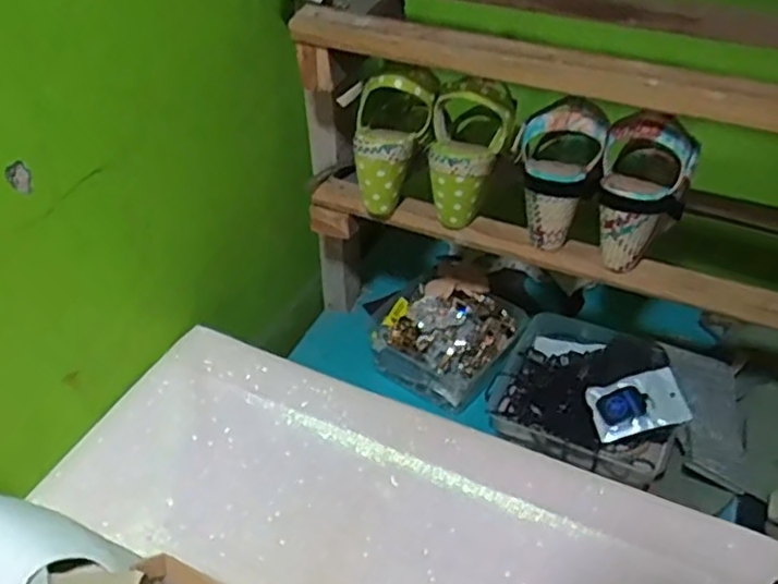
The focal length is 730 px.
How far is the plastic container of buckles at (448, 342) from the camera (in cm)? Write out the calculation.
Edge pixels: (378, 308), (496, 373)
Physical size ~ 17.2 cm
Apparent size = sqrt((496 - 378)**2 + (373 - 308)**2) = 135 px
Depth = focal length * physical size / apparent size = 730 * 17.2 / 135 = 93.0 cm
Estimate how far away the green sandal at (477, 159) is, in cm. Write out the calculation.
Edge pixels: (479, 77), (452, 230)
Physical size ~ 15.7 cm
Apparent size = sqrt((479 - 452)**2 + (230 - 77)**2) = 155 px
Depth = focal length * physical size / apparent size = 730 * 15.7 / 155 = 73.9 cm
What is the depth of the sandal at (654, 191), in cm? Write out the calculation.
Edge pixels: (660, 112), (623, 273)
Physical size ~ 15.7 cm
Apparent size = sqrt((660 - 623)**2 + (273 - 112)**2) = 165 px
Depth = focal length * physical size / apparent size = 730 * 15.7 / 165 = 69.5 cm
